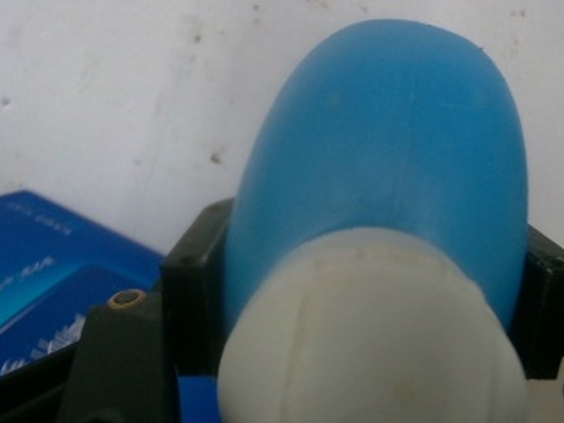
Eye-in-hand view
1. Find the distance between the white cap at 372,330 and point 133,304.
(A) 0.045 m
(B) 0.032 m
(A)
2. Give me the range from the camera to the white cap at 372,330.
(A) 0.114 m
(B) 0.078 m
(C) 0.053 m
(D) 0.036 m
(C)
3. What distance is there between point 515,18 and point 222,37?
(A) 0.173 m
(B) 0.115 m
(A)
